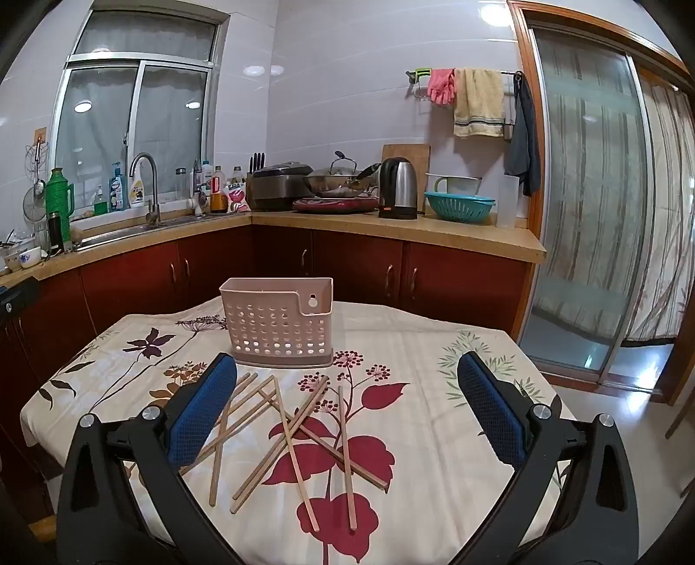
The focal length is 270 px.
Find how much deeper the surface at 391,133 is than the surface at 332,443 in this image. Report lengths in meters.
0.951 m
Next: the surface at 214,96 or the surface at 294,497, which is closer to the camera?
the surface at 294,497
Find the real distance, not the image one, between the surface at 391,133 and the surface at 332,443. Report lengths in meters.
1.391 m
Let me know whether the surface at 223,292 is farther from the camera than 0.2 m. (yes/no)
yes
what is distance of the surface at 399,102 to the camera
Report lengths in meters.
1.167 m
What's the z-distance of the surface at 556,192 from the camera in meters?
1.046 m
